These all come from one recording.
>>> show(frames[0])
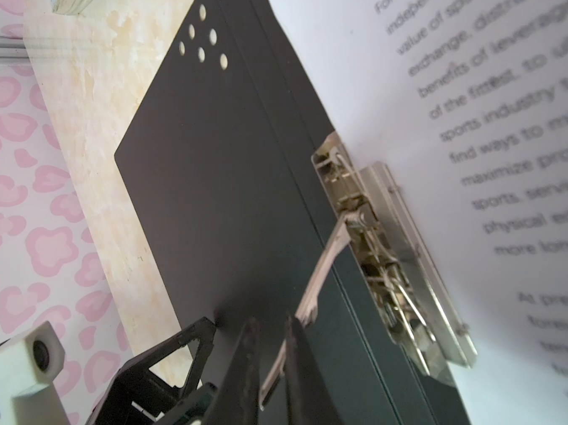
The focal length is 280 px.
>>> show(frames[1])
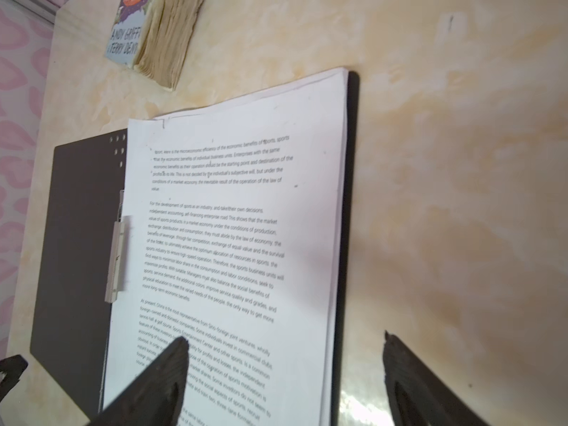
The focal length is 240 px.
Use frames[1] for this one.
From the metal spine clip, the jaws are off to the right as seen in the photo.
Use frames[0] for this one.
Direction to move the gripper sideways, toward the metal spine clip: right.
